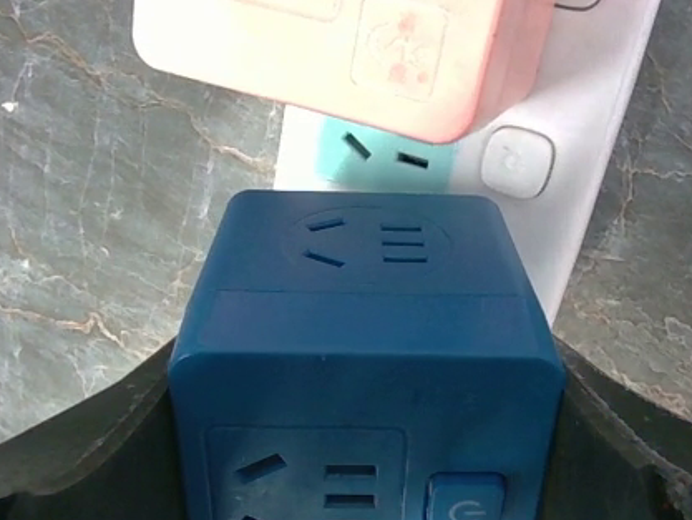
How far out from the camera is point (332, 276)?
4.78 inches

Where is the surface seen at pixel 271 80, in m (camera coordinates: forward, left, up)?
(0.112, 0.011, 0.028)

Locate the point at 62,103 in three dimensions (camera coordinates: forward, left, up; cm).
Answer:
(24.2, 9.4, 5.2)

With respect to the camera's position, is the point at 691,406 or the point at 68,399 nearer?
the point at 691,406

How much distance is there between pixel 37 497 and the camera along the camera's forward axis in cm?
6.8

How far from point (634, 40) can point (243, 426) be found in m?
0.110

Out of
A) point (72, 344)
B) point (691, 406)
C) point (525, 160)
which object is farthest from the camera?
point (72, 344)

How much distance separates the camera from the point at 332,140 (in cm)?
17.7

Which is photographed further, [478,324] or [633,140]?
[633,140]

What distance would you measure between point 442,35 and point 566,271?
0.085 meters

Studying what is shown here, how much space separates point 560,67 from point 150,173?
0.140m

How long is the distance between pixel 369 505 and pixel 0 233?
21.1 centimetres

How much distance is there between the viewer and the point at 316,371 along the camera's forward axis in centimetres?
10.5

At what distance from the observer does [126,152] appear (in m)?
0.239

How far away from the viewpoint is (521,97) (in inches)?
5.61

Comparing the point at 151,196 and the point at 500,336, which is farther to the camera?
the point at 151,196

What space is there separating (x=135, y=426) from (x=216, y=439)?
0.059ft

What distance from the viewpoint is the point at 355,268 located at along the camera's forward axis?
124 millimetres

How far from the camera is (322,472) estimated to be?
11.3 cm

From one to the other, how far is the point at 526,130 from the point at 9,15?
0.584 feet

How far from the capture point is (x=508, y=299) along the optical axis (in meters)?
0.116

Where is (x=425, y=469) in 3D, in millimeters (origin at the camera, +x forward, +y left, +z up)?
(112, -13, -33)

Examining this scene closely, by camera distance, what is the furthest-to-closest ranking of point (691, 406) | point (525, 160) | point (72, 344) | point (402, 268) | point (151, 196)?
point (72, 344)
point (151, 196)
point (691, 406)
point (525, 160)
point (402, 268)
